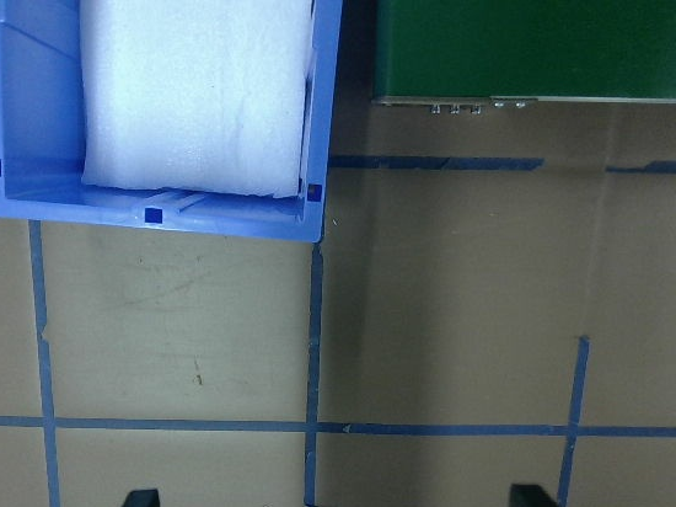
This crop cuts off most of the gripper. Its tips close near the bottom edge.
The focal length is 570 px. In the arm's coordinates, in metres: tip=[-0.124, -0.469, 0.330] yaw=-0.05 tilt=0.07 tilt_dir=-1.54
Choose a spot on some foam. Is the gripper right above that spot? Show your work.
Foam: at (193, 83)
Where the gripper would land: (300, 291)
Error right in the image ≈ -0.077 m
Error up in the image ≈ 0.166 m
Image right, in the arm's axes = (cos(yaw), sin(yaw)) = (cos(-0.05), sin(-0.05)) = (0.999, -0.050)
Image up, in the arm's axes = (-sin(yaw), cos(yaw)) = (0.050, 0.999)
Move = error right × image right + error up × image up = -0.077 × (0.999, -0.050) + 0.166 × (0.050, 0.999) = (-0.069, 0.170) m
New position = tip + move = (-0.124, -0.469) + (-0.069, 0.170) = (-0.193, -0.299) m
Length of the move = √((-0.069)² + 0.170²) = 0.183 m
Lined up (within 0.02 m)? 0.183 ≥ 0.02, so no
